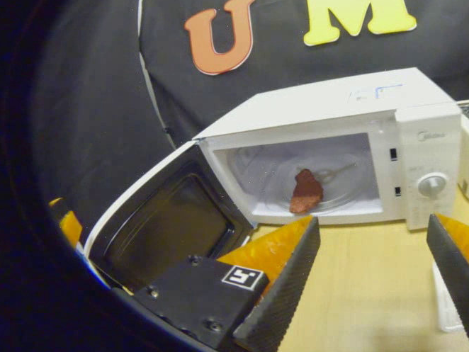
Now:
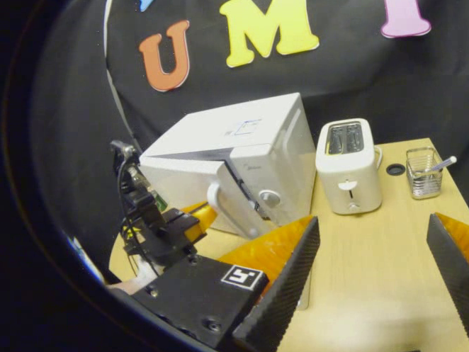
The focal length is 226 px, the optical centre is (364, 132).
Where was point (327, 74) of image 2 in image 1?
[424, 57]
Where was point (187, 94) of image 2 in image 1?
[244, 78]
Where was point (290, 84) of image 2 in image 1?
[380, 67]
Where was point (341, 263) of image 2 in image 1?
out of view
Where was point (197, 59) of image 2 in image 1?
[261, 38]
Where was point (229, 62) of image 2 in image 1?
[307, 40]
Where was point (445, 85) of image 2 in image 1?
out of view
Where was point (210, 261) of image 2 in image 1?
on the gripper
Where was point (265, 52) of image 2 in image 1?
[353, 30]
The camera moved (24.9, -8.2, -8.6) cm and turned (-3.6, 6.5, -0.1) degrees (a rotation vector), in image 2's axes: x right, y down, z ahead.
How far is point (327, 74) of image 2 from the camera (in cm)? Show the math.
Match in image 1: (424, 57)
Lens distortion: too large to triangulate
Depth ≈ 74.4 cm
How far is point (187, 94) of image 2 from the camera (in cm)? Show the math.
Match in image 1: (244, 78)
Lens distortion: too large to triangulate
Depth ≈ 71.8 cm
